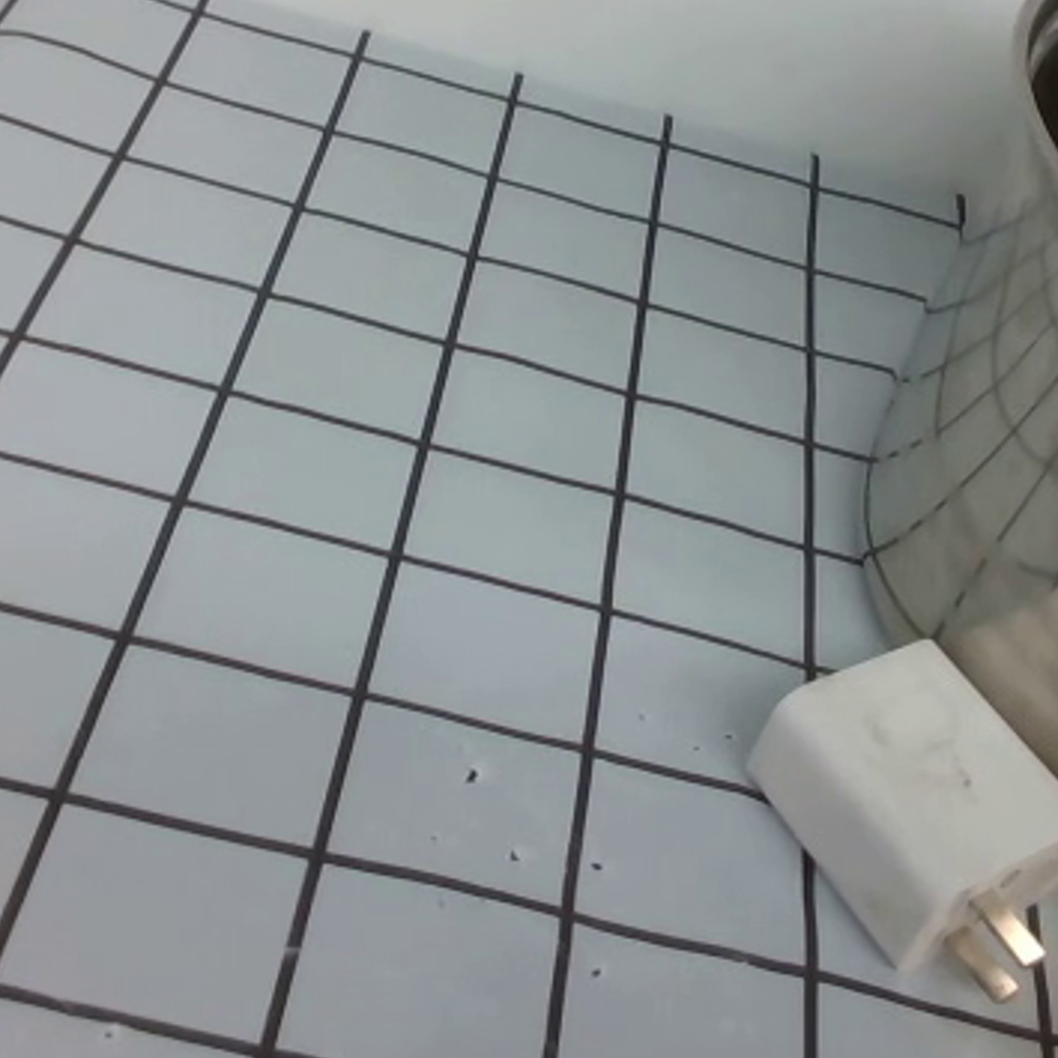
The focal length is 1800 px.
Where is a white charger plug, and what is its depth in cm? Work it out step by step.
Position in the image: (930, 805)
Opposite edges: (807, 685), (1042, 947)
Size in the image = sqrt((1042 - 807)^2 + (947 - 685)^2) = 352 px
Actual size: about 7.1 cm
Depth = focal length * actual size / size in the image = 1800 * 7.1 / 352 = 36.3 cm
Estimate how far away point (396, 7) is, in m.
0.565
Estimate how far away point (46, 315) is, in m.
0.432
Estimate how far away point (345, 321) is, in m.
0.459
